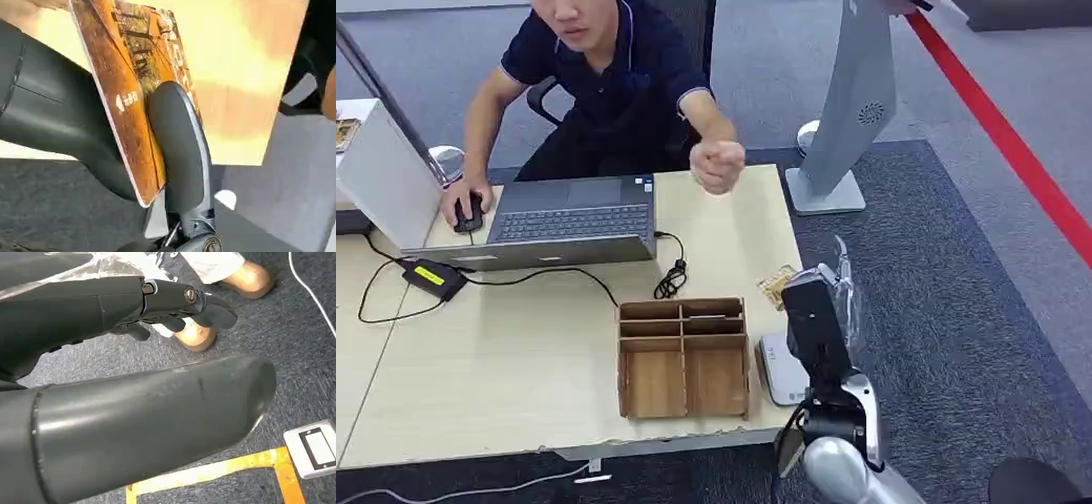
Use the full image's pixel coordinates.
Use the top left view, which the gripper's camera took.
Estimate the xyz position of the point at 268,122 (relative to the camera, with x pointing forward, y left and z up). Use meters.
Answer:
(0.655, -0.182, 0.005)

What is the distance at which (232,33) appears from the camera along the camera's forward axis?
0.528 m

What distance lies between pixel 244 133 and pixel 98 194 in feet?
3.066

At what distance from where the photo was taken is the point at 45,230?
130.7 centimetres

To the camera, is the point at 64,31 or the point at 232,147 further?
the point at 232,147

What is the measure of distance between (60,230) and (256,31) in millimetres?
1088

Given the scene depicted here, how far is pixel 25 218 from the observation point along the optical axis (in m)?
1.247

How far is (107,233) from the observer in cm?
150.1

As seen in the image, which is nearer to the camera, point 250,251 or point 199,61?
point 199,61

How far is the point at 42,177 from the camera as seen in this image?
1255 millimetres

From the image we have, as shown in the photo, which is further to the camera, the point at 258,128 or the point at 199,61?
the point at 258,128

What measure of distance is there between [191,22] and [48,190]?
0.989m

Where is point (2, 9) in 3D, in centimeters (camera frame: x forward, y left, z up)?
(32.2, 14.0, 9.8)

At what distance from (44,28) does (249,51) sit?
323mm

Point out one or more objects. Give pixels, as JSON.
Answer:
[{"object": "card", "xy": [133, 85]}]

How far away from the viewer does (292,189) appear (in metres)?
2.492

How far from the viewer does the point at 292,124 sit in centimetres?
223.0

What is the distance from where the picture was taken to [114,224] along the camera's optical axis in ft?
4.960
